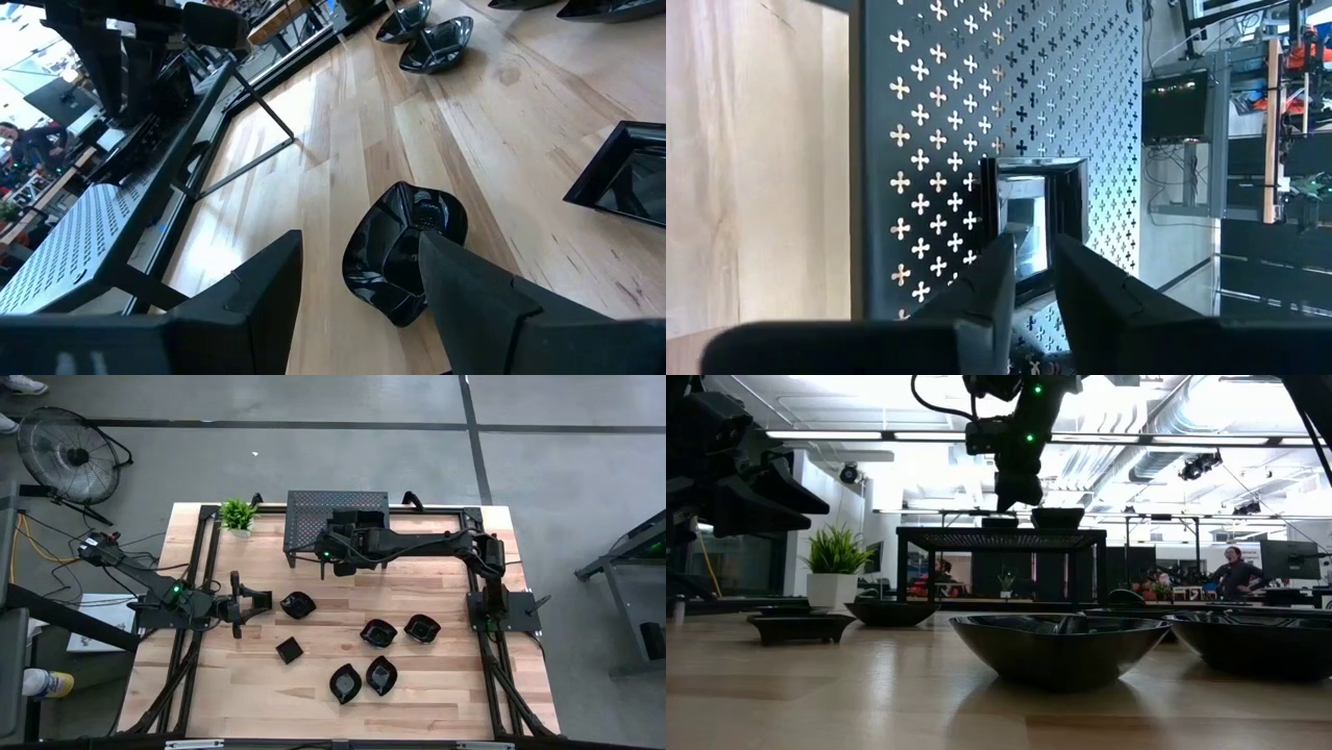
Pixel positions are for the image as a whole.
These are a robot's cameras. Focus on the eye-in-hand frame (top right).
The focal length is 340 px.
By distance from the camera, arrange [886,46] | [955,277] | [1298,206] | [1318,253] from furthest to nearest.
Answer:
[1318,253] > [1298,206] > [955,277] > [886,46]

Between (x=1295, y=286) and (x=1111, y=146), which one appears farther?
(x=1295, y=286)

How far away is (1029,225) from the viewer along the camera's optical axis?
0.156 m

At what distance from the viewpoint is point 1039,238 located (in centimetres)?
16.0

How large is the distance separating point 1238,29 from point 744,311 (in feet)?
14.077

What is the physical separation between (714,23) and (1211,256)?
4.501 metres

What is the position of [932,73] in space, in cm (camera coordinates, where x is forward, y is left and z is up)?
(11.9, 2.6, 4.1)

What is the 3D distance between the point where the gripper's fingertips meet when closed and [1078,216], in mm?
64

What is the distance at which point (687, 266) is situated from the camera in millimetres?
176

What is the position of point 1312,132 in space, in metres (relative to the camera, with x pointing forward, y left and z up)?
(2.254, -2.067, 0.379)

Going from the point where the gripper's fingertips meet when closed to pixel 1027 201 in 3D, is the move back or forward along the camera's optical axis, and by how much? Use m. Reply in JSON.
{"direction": "forward", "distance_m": 0.045}

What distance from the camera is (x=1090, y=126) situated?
8.00 inches

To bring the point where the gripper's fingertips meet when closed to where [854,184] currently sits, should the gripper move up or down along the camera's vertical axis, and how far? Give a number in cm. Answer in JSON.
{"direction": "up", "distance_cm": 2.0}

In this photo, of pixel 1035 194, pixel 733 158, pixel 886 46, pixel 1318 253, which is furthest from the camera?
pixel 1318 253

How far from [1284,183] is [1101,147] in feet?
8.714

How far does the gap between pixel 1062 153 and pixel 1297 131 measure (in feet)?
9.426

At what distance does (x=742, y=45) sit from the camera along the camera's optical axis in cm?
18.9

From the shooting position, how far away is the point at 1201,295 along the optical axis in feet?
12.062

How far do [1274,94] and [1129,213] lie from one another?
8.732ft

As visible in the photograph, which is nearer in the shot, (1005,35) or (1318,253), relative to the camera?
(1005,35)

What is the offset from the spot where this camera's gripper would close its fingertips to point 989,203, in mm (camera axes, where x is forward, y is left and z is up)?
(31, 17, 12)

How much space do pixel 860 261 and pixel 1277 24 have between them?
4.219 metres

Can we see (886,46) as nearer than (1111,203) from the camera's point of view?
Yes

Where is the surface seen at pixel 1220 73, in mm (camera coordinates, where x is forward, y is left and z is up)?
(2283, -1474, 781)

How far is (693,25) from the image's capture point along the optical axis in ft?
0.573

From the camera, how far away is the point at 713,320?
0.184m

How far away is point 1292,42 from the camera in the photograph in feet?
8.039
